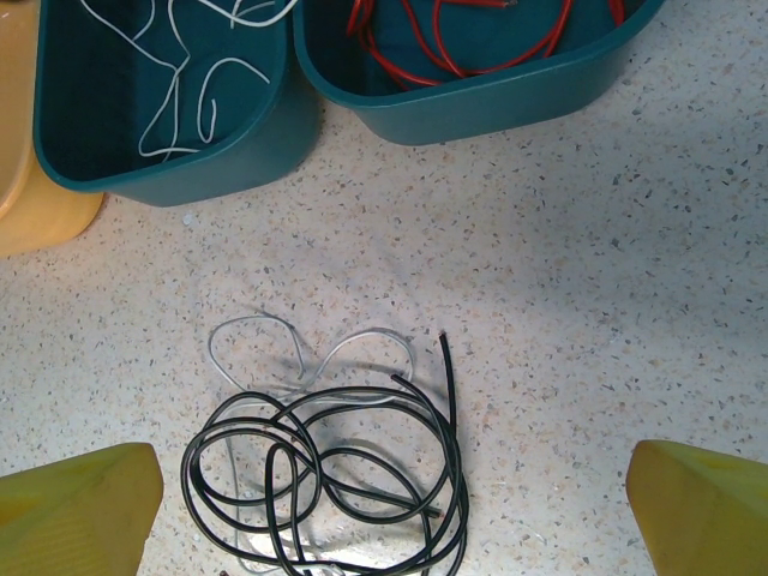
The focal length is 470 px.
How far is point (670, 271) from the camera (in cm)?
21.4
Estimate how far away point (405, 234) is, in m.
0.257
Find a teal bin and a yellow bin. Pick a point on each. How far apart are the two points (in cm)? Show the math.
Teal bin: at (100, 93), depth ≈ 30.5 cm
Yellow bin: at (43, 215), depth ≈ 28.9 cm
Gap across the image ≈ 8.7 cm
Depth gap = 30.5 − 28.9 = 1.6 cm
Distance = √(gap across the image² + depth gap²) = √(8.7² + 1.6²) = 8.8 cm
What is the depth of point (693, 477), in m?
0.075
